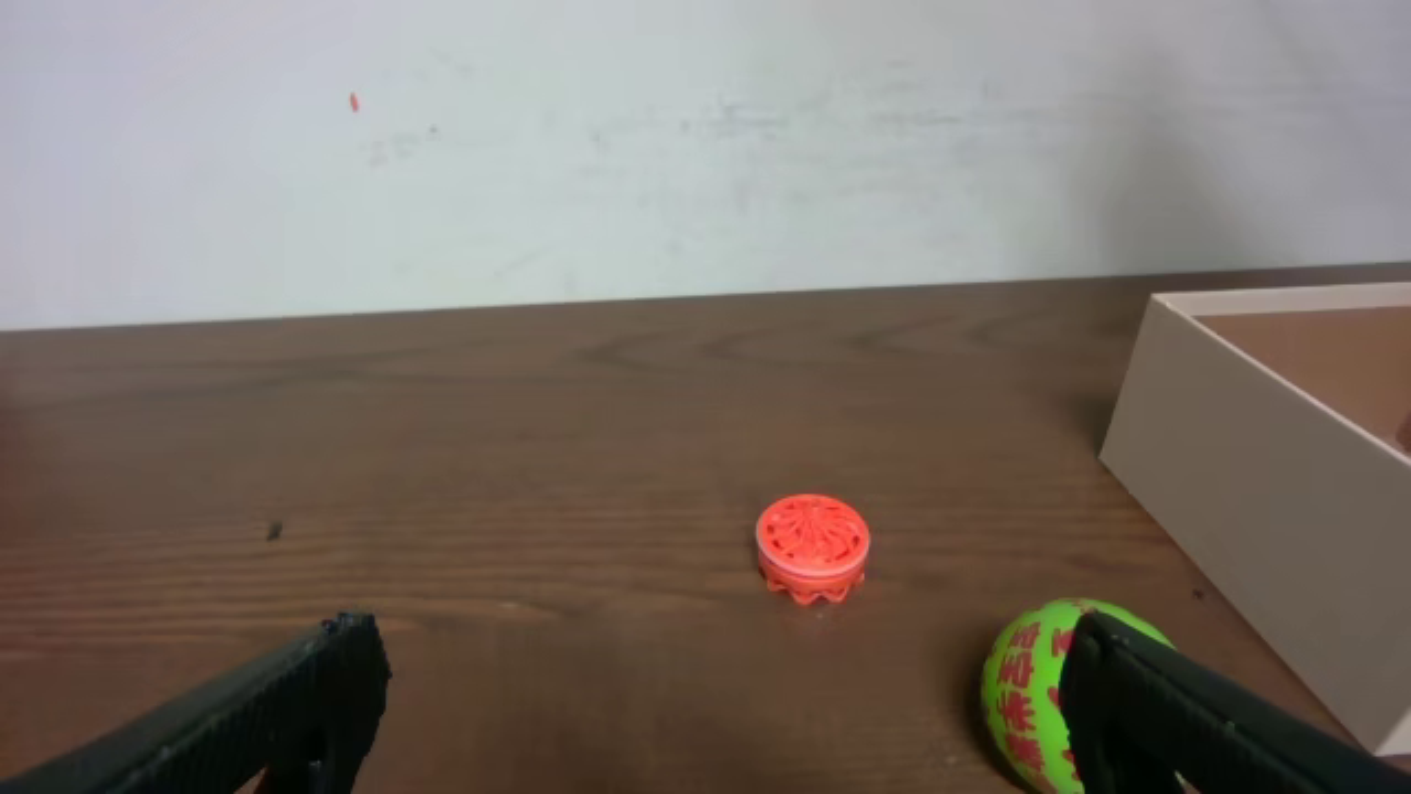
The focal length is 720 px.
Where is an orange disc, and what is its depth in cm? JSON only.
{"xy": [810, 530], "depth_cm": 33.2}
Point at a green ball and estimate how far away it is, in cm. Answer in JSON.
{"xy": [1021, 673], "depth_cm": 23.1}
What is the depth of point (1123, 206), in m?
0.610
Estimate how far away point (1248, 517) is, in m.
0.298
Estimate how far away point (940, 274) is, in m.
0.630
